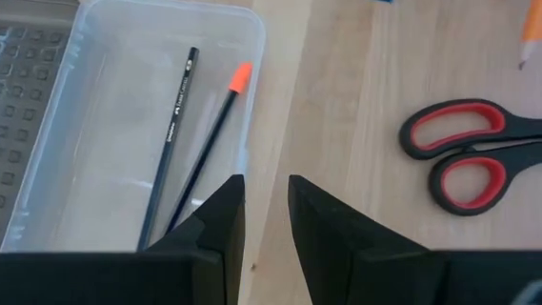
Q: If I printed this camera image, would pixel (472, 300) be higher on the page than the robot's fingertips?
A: No.
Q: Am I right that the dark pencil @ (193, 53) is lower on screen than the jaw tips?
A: No.
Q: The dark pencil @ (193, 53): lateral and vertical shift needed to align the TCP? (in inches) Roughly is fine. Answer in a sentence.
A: To face the dark pencil @ (193, 53) head-on, the hand should translate 2 in to the left and 1 in up.
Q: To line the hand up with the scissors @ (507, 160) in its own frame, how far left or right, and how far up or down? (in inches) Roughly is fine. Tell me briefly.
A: Shift 6 in to the right and 1 in down.
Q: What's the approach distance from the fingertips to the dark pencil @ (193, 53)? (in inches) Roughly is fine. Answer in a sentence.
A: Along where the gripper points, the separation between its tips and the dark pencil @ (193, 53) is 6 in.
